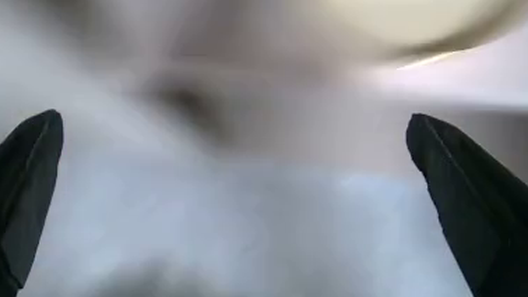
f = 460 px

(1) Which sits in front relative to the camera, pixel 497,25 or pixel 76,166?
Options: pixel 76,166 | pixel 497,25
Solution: pixel 497,25
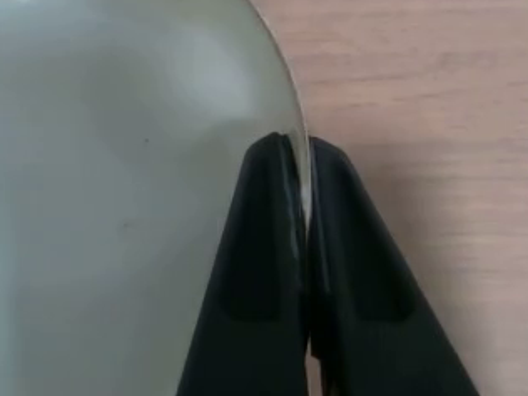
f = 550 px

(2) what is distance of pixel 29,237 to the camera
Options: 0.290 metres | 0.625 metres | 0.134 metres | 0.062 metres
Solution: 0.134 metres
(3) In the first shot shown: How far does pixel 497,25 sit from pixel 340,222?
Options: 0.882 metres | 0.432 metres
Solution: 0.432 metres
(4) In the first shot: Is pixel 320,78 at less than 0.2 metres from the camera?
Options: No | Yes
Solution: No
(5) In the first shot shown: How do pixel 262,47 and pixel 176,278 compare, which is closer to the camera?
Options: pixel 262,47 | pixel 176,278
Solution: pixel 262,47
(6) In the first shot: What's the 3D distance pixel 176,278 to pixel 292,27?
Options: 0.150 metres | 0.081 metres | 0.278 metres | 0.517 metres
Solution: 0.517 metres
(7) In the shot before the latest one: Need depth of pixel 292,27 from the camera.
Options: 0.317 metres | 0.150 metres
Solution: 0.317 metres
